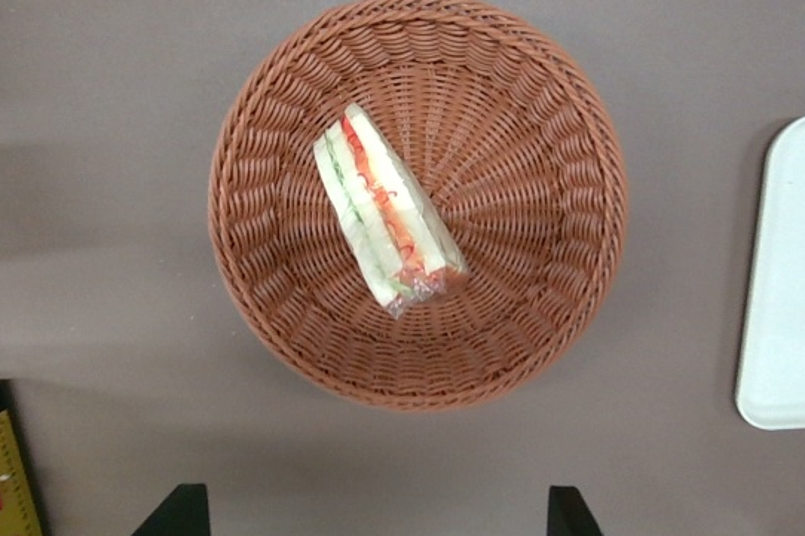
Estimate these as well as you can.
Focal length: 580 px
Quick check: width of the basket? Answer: 29.0 centimeters
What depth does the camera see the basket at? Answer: 44.8 centimeters
